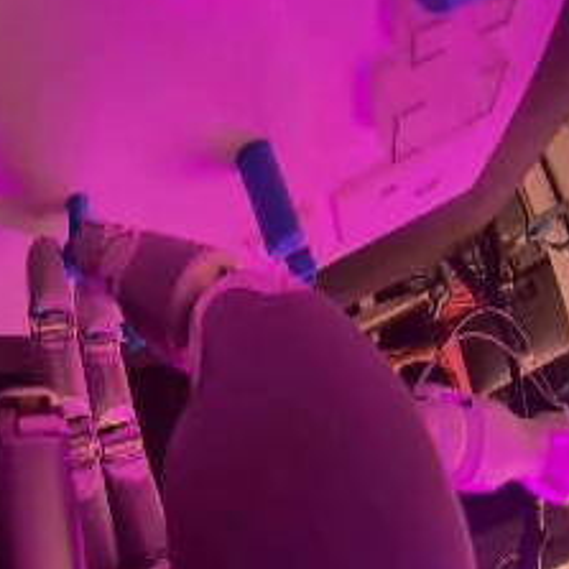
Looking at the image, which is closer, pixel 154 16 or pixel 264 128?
pixel 154 16

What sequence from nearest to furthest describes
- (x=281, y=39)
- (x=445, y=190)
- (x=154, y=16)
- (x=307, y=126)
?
1. (x=154, y=16)
2. (x=281, y=39)
3. (x=307, y=126)
4. (x=445, y=190)

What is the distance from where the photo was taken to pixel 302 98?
146 millimetres

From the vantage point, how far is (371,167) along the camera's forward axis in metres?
0.23

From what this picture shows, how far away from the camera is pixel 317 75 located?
0.14 m

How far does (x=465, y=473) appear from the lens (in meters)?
0.39

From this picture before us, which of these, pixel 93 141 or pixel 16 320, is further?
pixel 16 320

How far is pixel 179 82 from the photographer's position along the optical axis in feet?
0.35

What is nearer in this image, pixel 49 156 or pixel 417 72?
pixel 49 156

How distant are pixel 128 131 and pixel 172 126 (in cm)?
1.7

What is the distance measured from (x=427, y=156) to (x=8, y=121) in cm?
24.5

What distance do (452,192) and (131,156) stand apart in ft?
1.10

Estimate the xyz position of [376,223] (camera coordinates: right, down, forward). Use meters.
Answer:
(0.087, -0.047, 0.326)

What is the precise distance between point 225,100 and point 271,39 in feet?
0.09

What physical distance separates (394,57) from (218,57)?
82mm

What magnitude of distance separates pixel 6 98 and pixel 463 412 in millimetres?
482

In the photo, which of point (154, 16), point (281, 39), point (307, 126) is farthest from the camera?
point (307, 126)

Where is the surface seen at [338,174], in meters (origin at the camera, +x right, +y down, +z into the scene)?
(0.035, -0.055, 0.217)

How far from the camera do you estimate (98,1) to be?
0.07 m

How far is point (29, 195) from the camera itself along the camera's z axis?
101 mm

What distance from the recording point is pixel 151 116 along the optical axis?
11.1 centimetres

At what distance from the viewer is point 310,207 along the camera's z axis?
0.24 metres

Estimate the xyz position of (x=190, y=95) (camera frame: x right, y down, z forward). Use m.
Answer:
(-0.030, -0.055, 0.114)
